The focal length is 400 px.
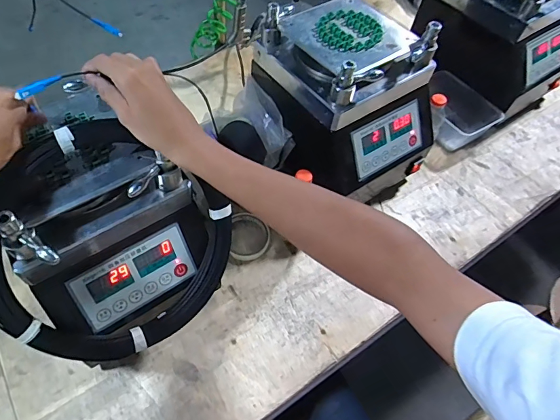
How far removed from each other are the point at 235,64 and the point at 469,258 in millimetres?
656

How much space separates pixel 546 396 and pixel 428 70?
1.694 feet

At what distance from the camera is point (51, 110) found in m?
0.480

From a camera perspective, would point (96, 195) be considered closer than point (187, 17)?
Yes

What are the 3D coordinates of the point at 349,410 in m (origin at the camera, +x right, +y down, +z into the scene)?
(0.111, 0.328, 0.694)

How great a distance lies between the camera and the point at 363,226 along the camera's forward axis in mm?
388

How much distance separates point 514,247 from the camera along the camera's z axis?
64.01 inches

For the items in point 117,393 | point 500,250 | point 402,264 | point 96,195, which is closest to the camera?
point 402,264

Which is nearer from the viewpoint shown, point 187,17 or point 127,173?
point 127,173

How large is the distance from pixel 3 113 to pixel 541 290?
184.2 cm

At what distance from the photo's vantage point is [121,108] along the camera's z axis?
0.404 m

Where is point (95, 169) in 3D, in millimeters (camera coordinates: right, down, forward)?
(-214, -47, 437)

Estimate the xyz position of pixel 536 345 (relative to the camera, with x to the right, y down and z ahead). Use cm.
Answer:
(16.6, 8.7, 28.7)

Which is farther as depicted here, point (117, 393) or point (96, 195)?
point (117, 393)

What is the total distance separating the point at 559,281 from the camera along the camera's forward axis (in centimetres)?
123.9

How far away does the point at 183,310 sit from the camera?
1.749ft

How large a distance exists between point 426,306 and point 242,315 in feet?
1.176

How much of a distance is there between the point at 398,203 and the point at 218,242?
1.339 ft

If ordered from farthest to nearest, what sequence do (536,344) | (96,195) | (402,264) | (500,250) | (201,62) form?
(500,250) > (201,62) > (96,195) > (402,264) > (536,344)

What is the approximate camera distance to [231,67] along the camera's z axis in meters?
0.955

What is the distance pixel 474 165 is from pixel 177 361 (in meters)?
0.688

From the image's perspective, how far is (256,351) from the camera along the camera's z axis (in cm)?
61.8

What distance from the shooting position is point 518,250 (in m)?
1.624
